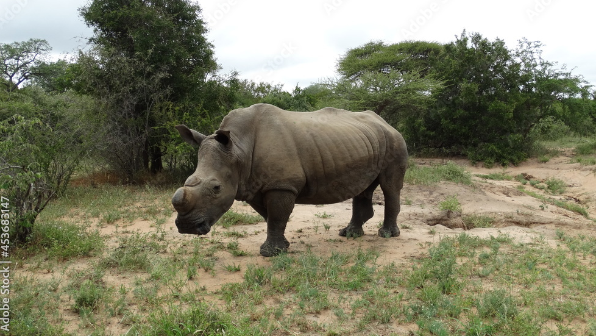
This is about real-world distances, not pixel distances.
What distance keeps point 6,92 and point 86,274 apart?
80.2 ft

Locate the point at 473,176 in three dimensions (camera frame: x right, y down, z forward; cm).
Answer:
(670, 33, 1548)

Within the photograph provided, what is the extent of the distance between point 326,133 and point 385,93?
44.9 ft

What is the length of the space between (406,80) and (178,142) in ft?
38.1

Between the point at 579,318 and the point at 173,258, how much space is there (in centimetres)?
420

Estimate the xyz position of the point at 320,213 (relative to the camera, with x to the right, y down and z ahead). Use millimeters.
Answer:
(453, 931, 8251)

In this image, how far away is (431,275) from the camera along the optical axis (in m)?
4.24

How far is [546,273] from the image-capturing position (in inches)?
173

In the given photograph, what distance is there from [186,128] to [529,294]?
3866 millimetres

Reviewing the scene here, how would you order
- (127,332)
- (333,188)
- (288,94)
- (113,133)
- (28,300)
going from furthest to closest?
(288,94) > (113,133) > (333,188) > (28,300) > (127,332)

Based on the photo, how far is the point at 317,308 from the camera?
3515mm

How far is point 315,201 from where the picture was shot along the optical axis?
539 centimetres

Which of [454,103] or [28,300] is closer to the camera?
[28,300]

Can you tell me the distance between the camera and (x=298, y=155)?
16.4 ft

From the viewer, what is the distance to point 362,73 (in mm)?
24480

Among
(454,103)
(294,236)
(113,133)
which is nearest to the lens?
(294,236)

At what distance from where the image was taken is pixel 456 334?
304 cm

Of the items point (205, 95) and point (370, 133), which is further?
point (205, 95)

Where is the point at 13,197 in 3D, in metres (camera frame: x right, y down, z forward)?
(-3.78, 0.40, 5.35)

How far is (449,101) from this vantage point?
19836 mm

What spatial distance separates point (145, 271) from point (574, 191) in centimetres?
1332

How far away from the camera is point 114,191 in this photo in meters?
10.1

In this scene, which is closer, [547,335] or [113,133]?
[547,335]
